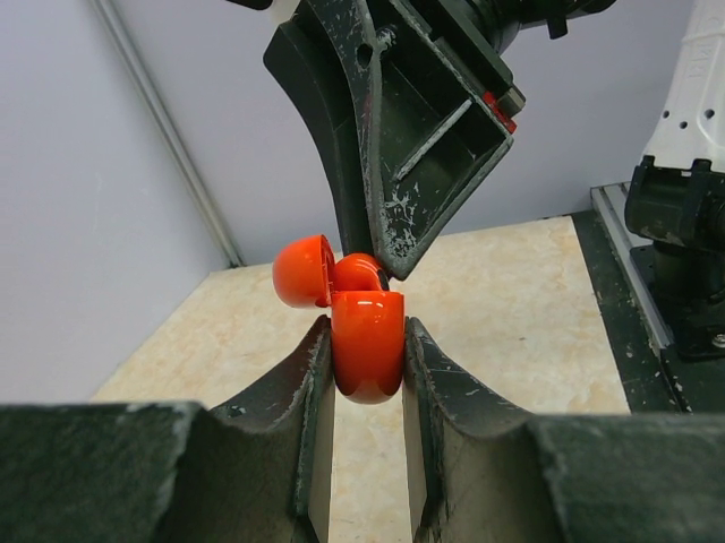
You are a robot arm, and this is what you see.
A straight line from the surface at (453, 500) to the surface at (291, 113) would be 80.7 cm long.
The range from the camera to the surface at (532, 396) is 42.2 cm.
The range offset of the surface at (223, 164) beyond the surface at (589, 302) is 36.7 cm.
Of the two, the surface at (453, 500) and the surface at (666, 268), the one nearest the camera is the surface at (453, 500).
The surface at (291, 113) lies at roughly 79.0 cm from the camera.
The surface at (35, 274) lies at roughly 60.7 cm from the camera.
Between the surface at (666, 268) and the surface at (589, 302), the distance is 8.8 cm.
